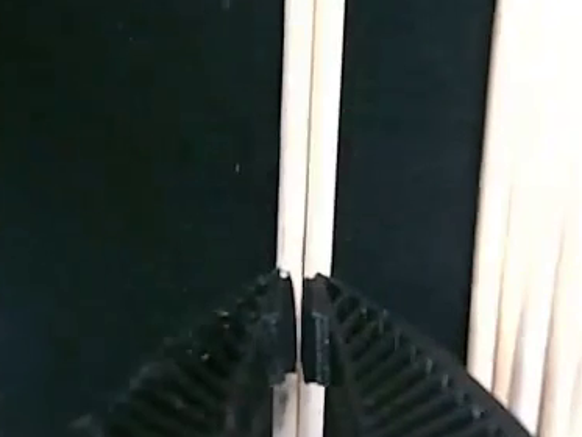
The surface at (x=159, y=81) sits 145 millimetres from the camera.
Looking through the camera, the surface at (x=492, y=141) is about 137 millimetres away.
The depth of the surface at (x=172, y=387) is 104 millimetres.
When the surface at (x=116, y=14) and the surface at (x=158, y=419) are compared by distance to the camera, the closer is the surface at (x=158, y=419).
The depth of the surface at (x=83, y=58) is 145 millimetres.
The depth of the surface at (x=365, y=125) is 141 millimetres.
From the surface at (x=365, y=125) to the surface at (x=492, y=141) it is 26 millimetres.
